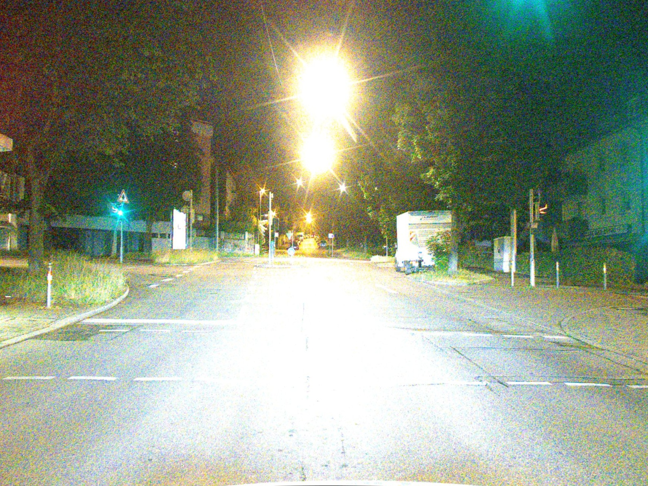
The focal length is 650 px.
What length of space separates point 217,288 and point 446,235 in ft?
45.4

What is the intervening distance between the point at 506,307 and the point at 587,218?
30.6m

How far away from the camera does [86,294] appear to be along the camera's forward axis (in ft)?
48.8

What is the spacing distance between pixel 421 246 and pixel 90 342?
23.2 m

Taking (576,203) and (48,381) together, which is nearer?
(48,381)

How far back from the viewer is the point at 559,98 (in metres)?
26.6

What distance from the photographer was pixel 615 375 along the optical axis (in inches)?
311

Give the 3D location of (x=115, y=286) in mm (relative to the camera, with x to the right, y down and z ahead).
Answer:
(-5133, 1030, 16094)

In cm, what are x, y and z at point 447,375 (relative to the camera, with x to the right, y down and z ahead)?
(148, 150, 781)

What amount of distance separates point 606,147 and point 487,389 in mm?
38639

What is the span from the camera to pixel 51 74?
14.3m

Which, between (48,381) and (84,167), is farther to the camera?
(84,167)

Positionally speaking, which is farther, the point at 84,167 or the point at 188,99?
the point at 84,167

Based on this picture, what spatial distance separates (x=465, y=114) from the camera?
25.0 meters

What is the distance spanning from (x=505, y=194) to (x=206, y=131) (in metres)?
51.2

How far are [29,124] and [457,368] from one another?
16135 millimetres

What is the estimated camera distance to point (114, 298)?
15701mm

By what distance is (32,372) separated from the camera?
7829mm

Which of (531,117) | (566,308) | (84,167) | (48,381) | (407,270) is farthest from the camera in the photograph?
(84,167)

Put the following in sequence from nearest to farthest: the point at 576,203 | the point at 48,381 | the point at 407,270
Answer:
the point at 48,381 → the point at 407,270 → the point at 576,203

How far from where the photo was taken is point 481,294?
2061cm

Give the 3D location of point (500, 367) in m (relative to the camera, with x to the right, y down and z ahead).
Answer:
(2.21, 1.49, 8.19)

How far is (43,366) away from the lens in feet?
26.7
